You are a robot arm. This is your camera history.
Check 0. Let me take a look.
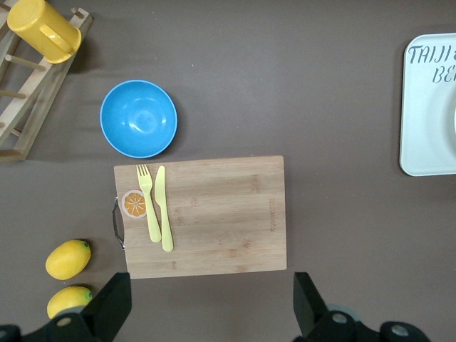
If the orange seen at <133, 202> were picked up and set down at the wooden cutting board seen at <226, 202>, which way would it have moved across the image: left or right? Right
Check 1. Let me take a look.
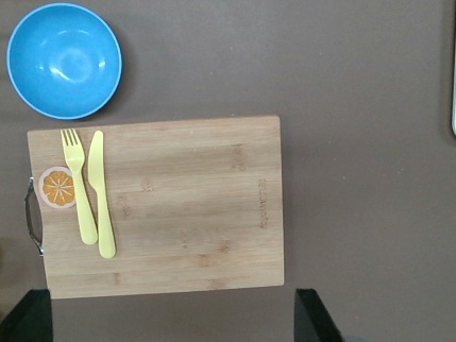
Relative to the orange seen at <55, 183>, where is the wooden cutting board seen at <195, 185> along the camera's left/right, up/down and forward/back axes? 7.2 inches to the right / 0.1 inches down / 0.2 inches forward
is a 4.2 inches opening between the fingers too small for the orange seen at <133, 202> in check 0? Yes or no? No
